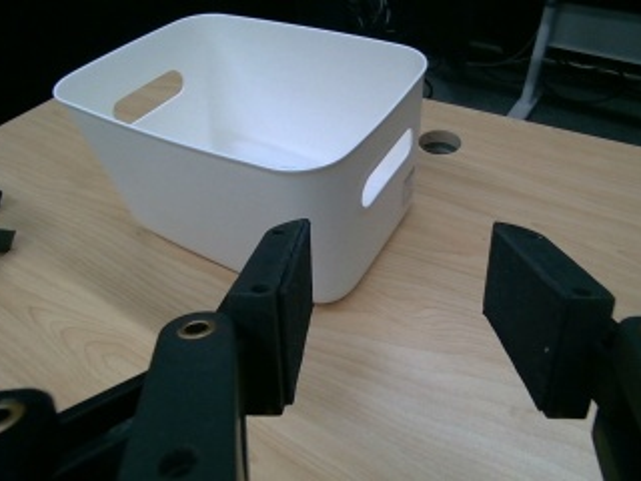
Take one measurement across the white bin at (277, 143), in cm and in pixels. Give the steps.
Actual span ≈ 26.0 cm
Edge pixels: (77, 123), (412, 182)
Span in the image = √((412 − 77)² + (182 − 123)²) = 340 px
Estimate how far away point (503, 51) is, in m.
1.923
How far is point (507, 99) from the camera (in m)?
1.689
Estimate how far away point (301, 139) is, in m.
0.472
